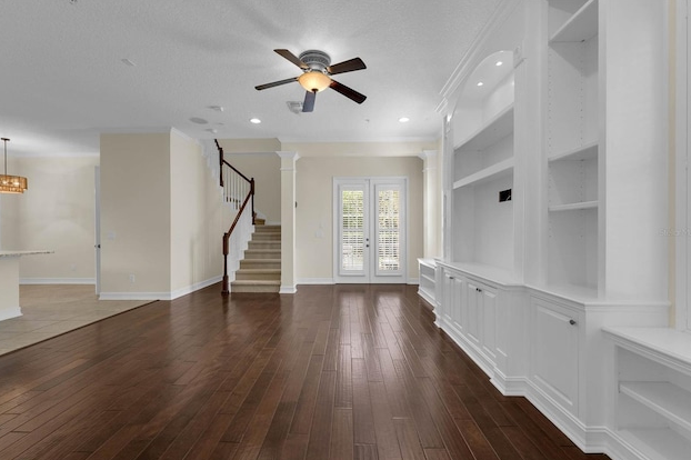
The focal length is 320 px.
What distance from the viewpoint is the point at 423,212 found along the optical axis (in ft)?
23.6

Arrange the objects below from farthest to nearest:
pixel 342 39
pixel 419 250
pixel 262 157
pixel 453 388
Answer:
pixel 262 157 → pixel 419 250 → pixel 342 39 → pixel 453 388

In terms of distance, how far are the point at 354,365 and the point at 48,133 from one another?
7.33 meters

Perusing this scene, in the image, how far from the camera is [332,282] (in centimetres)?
730

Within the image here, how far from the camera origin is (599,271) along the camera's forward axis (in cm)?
187

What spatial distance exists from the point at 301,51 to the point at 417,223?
4.79 m

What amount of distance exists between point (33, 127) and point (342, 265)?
251 inches

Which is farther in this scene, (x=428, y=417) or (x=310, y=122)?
(x=310, y=122)

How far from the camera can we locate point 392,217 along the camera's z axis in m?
7.31

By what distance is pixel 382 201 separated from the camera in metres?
7.35

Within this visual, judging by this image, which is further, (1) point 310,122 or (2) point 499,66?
(1) point 310,122

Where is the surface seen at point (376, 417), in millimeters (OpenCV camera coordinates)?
(200, 1228, 2089)

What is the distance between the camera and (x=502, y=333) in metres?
2.51

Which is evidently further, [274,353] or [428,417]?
[274,353]

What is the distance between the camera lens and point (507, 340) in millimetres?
2445

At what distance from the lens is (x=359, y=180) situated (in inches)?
291

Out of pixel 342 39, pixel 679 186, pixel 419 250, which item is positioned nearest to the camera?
pixel 679 186

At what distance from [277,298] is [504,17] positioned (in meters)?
5.13

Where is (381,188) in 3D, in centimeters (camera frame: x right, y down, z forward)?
(83, -96, 738)

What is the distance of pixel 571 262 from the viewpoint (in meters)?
2.30

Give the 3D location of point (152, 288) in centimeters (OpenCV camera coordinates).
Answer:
(-348, 105, 574)

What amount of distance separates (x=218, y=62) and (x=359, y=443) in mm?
3866

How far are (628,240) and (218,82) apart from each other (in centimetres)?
437
